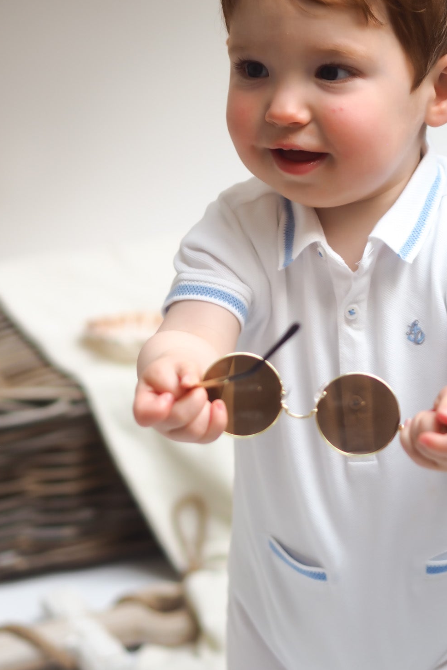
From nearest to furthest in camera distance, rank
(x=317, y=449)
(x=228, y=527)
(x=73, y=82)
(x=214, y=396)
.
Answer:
(x=214, y=396) < (x=317, y=449) < (x=228, y=527) < (x=73, y=82)

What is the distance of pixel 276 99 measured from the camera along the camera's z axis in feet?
2.01

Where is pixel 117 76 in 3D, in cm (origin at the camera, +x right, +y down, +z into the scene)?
(-16, -40, 157)

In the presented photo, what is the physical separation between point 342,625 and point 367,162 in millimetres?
338

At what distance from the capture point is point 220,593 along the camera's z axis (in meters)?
1.21

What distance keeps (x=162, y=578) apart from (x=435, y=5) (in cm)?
93

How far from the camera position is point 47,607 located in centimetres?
124

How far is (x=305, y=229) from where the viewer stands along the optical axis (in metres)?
0.69

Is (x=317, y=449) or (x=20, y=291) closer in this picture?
(x=317, y=449)

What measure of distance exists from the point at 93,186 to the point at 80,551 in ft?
2.07

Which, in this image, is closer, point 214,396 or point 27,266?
point 214,396

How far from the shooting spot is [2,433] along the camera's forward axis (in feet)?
4.12

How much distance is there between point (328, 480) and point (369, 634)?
124 millimetres

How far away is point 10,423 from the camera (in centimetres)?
125

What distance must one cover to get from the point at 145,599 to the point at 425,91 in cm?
78

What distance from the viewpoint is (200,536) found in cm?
131

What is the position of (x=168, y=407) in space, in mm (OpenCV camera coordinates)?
(-31, 40, 574)

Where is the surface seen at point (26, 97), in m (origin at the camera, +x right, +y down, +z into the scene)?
(-0.33, -0.40, 1.74)

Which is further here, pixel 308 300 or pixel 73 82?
pixel 73 82

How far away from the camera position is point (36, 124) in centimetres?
174

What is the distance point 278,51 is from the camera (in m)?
0.61

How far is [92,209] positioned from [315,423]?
3.61ft

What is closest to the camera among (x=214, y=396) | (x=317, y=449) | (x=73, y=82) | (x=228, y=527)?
(x=214, y=396)
